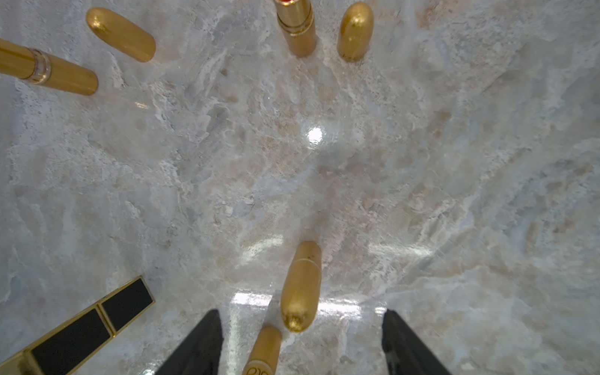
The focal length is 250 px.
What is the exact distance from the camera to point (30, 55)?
143 mm

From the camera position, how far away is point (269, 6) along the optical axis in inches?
6.49

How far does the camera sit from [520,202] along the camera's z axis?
0.522 ft

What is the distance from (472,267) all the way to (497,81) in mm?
113

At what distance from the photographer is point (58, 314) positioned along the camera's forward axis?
209 millimetres

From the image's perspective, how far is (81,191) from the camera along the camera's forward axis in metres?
0.195

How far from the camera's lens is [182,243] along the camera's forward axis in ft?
0.622

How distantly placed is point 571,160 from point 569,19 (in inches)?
3.13

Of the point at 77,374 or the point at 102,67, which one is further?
the point at 77,374

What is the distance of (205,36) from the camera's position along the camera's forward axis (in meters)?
0.172

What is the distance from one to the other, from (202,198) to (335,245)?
0.100m

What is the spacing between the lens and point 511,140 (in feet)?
0.512

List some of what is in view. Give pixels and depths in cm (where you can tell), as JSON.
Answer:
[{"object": "closed gold lipstick", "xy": [299, 282]}, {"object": "square black-and-gold lipstick", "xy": [74, 335], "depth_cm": 14.3}]

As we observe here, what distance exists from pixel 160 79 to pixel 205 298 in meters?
0.152

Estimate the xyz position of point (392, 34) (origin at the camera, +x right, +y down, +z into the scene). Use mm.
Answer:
(59, -92, 158)

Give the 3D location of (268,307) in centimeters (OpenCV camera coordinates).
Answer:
(-2.3, 8.2, 18.8)

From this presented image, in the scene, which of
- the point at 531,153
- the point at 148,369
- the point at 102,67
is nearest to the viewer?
the point at 531,153

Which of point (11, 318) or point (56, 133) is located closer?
point (56, 133)
